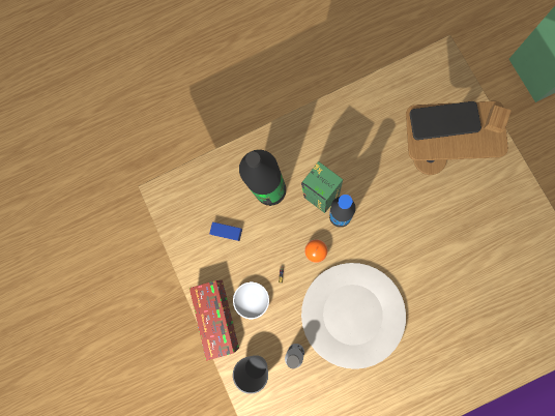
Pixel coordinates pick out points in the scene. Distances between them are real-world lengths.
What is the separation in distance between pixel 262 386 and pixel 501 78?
64.44 inches

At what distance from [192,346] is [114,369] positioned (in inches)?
13.51

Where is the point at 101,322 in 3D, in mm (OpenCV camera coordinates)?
(-749, 490, 1809)

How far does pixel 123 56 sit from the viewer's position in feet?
6.582

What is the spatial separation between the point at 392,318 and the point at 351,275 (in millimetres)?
151

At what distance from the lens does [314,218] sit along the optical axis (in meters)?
1.141

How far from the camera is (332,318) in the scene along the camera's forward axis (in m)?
1.089

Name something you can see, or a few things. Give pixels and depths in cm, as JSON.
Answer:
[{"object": "box", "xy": [321, 186], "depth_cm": 96.9}, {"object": "cup", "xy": [251, 374], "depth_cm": 108.7}, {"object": "block", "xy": [226, 231], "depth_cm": 113.1}]

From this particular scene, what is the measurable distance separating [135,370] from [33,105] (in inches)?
51.31

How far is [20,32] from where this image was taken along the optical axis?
2.081 m

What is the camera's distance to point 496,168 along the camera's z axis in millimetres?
1114

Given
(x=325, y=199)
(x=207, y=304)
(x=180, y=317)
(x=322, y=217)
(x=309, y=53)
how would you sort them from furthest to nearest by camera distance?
(x=309, y=53), (x=180, y=317), (x=322, y=217), (x=207, y=304), (x=325, y=199)

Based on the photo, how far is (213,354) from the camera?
1.038m

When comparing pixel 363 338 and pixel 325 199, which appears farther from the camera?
pixel 363 338

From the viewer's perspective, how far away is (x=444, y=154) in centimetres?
90.6

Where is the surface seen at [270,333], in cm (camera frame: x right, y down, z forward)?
(-1.8, 33.4, 110.3)

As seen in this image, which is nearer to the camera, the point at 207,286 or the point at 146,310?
the point at 207,286

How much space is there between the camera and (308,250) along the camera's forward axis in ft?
3.543
